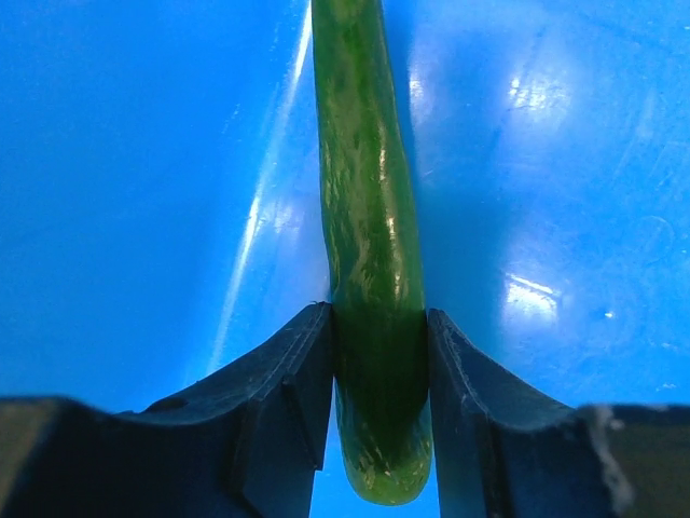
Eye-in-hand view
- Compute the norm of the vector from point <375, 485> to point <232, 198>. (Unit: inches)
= 3.9
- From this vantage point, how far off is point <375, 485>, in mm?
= 135
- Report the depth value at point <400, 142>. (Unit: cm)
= 12.8
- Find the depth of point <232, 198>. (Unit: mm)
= 156
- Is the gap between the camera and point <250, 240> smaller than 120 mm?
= no
